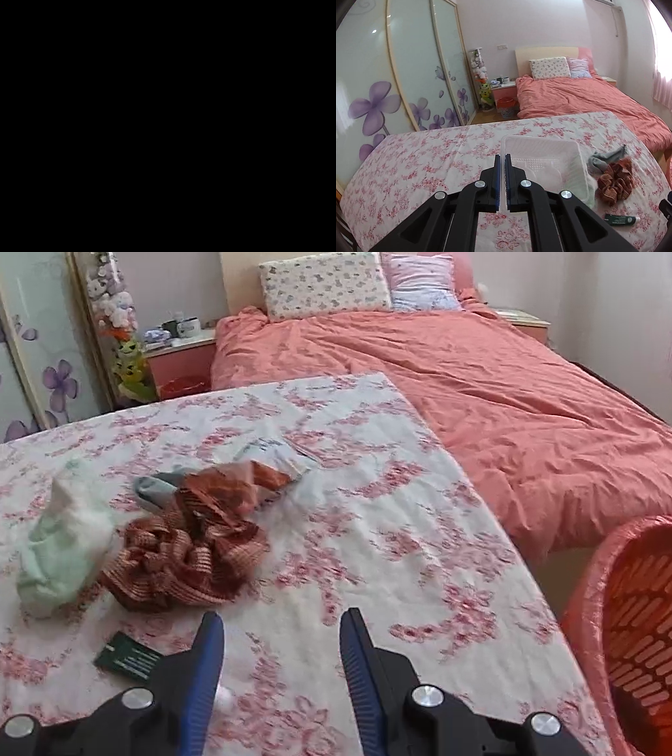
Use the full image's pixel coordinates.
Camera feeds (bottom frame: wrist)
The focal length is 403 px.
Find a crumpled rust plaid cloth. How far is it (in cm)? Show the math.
Location: (187, 551)
Edge pixels: (163, 610), (231, 463)
Size in pixels = sqrt((231 - 163)^2 + (610 - 463)^2) = 162 px
True size ≈ 9.3 cm
Distance = focal length * true size / size in pixels = 403 * 9.3 / 162 = 23.1 cm
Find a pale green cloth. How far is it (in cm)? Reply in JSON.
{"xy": [62, 545], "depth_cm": 21.6}
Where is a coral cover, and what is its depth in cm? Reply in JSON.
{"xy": [515, 408], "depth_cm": 91.8}
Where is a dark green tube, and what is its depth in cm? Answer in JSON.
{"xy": [128, 662], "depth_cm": 18.7}
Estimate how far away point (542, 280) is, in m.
1.96
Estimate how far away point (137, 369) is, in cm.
215.7
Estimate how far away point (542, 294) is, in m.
2.02
